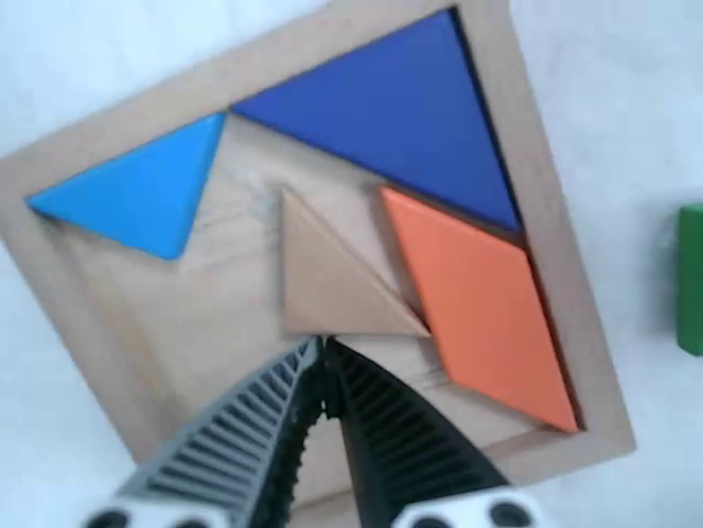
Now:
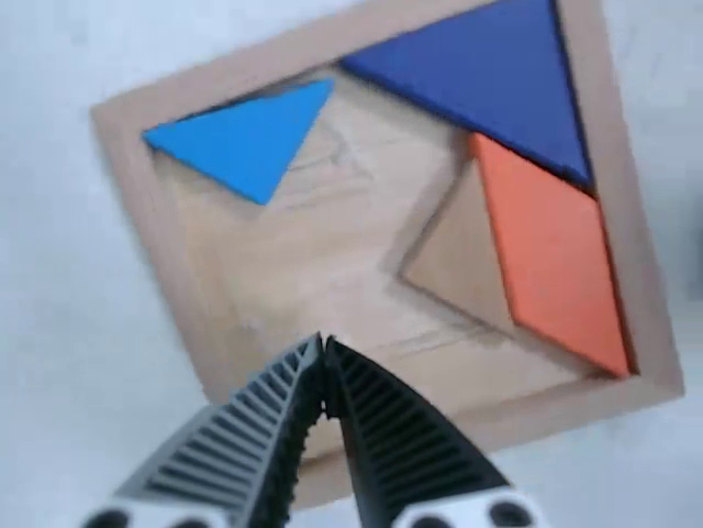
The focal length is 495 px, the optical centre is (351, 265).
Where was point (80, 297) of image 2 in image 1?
out of view
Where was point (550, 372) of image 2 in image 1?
[496, 422]
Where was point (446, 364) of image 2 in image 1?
hidden
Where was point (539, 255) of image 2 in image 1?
[473, 309]
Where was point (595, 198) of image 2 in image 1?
[525, 249]
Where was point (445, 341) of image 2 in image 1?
hidden
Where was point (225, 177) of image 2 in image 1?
[128, 241]
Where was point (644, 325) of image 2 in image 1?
[588, 375]
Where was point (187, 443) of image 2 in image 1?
on the gripper
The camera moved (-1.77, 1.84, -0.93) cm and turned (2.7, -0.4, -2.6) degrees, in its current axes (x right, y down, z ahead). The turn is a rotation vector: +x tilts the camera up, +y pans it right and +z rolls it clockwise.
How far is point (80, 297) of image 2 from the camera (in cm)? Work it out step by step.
Same point in image 1: out of view, so can't triangulate
Depth ≈ 13.5 cm
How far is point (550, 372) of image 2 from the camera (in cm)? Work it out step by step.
Same point in image 1: (496, 422)
Lens distortion: small
Without the rotation = (496, 422) rotated by (-2.7, 0.4, 2.6) degrees = (494, 455)
Disparity in y = 455 − 372 = 83 px
Pixels from centre = 455 − 265 = 190 px
Depth = (focal length × move down − pixels from centre × move ahead) / disparity = (495 × 1.84 − 190 × (-0.93)) / 83 = (910.8 − (-176.7)) / 83 = 1087.5 / 83 = 13.1 cm
